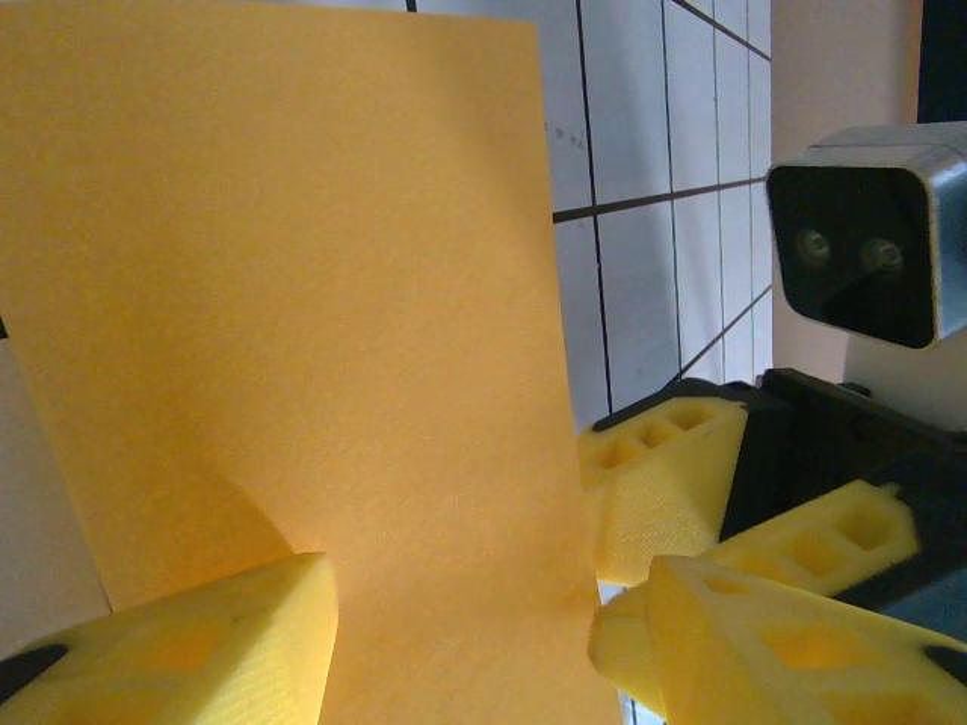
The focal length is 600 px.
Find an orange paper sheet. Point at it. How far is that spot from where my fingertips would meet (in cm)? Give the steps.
Where the fingertips would meet: at (489, 583), depth ≈ 9.4 cm
Orange paper sheet: at (280, 286), depth ≈ 9.2 cm
Forward = object depth − fingertip depth = 9.2 − 9.4 = -0.2 cm
Right of the fingertips ≈ -3.2 cm
Down from the fingertips ≈ -4.6 cm
Total distance = √(forward² + right² + down²) = √((-0.2)² + (-3.2)² + (-4.6)²) = 5.6 cm
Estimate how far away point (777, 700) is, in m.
0.056
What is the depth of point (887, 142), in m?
0.124
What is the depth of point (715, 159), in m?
0.388
